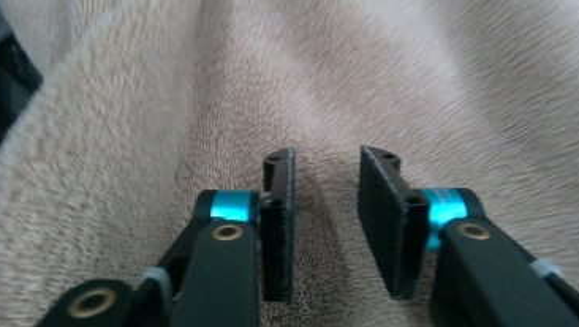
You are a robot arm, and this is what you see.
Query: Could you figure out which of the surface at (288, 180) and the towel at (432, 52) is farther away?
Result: That's the towel at (432, 52).
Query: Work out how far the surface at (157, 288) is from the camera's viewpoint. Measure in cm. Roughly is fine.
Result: It's about 6 cm away.
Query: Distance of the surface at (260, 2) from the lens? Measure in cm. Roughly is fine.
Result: Roughly 16 cm.
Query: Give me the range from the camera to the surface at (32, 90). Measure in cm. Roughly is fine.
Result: 26 cm from the camera.
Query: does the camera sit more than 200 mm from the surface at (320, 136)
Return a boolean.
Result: False
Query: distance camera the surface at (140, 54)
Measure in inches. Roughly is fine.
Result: 4 in from the camera.
